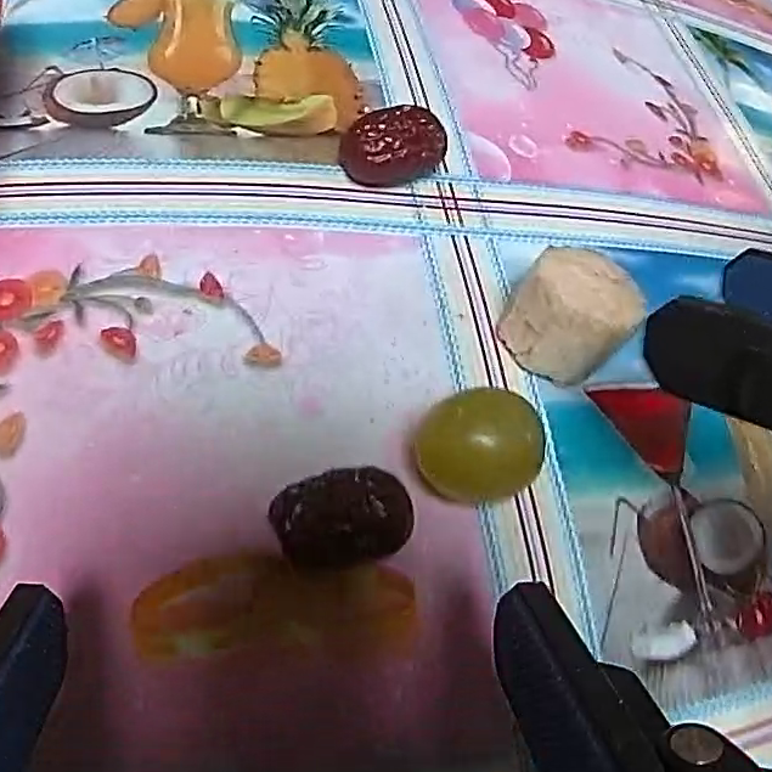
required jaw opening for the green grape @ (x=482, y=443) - 2.7 cm.
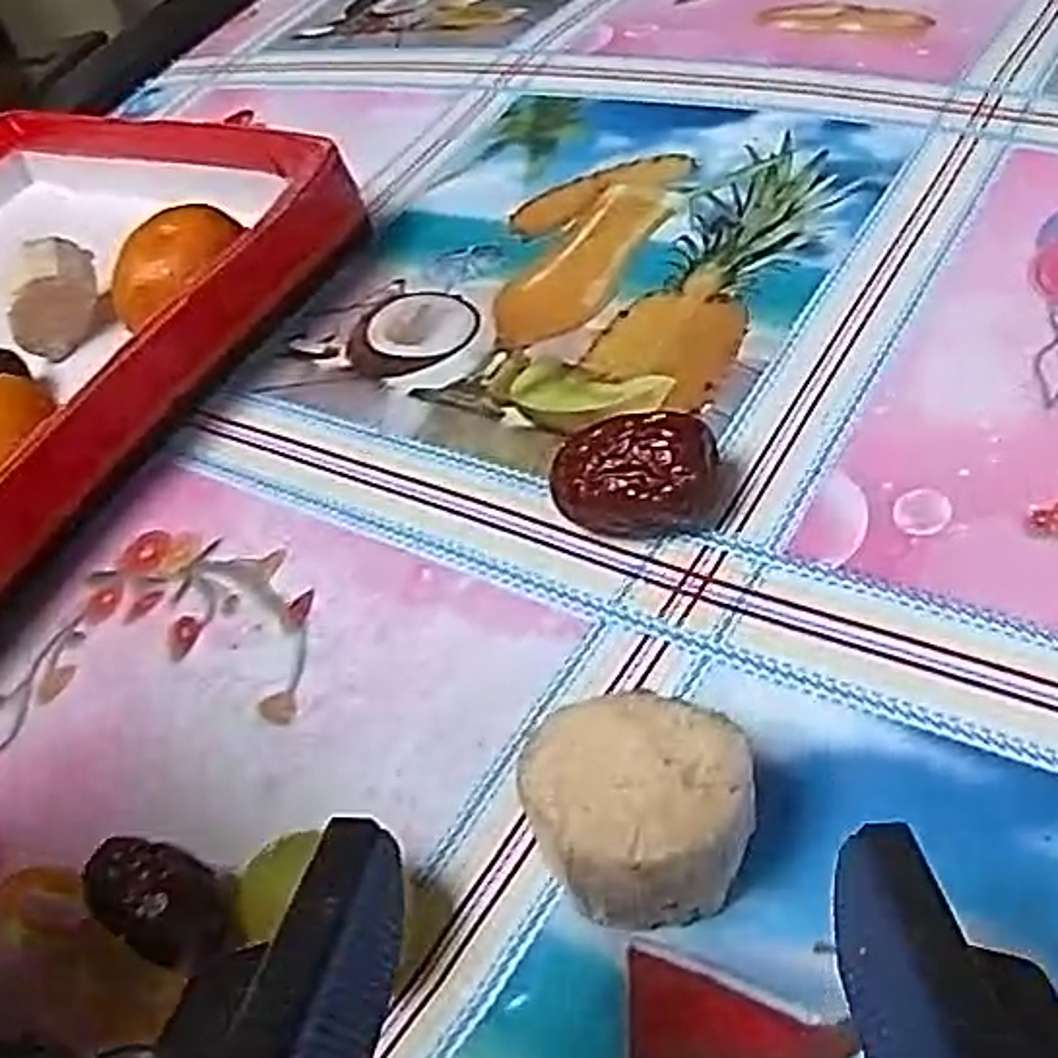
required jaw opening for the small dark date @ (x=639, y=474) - 2.8 cm.
